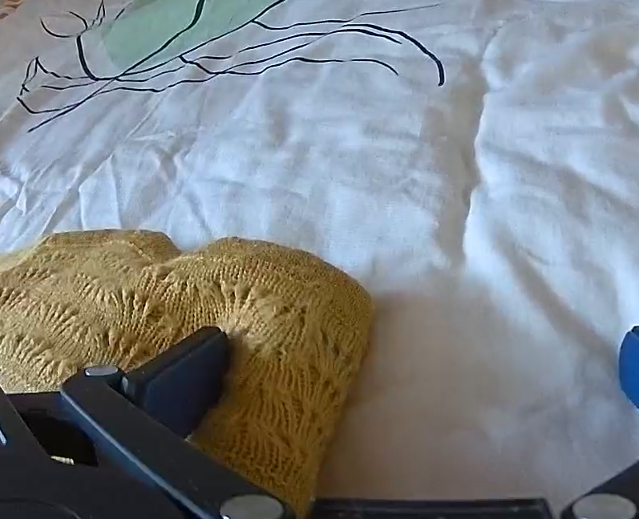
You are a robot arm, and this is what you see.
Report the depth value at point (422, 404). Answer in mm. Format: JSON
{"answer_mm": 138}

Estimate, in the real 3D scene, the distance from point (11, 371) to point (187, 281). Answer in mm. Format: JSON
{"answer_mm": 59}

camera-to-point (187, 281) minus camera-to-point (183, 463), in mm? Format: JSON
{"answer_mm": 77}

